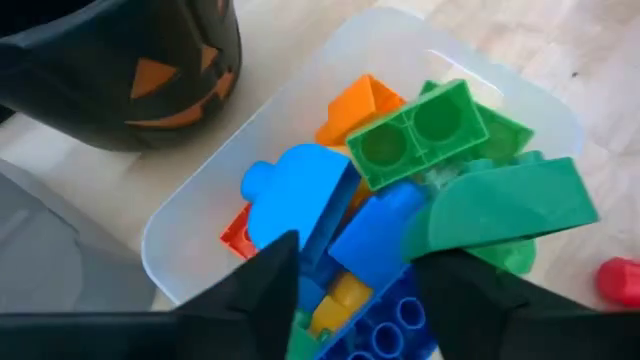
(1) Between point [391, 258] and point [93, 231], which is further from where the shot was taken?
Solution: point [93, 231]
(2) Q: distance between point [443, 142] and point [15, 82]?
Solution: 0.193 m
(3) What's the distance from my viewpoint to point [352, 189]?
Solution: 0.163 m
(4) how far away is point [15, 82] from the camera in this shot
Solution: 0.141 m
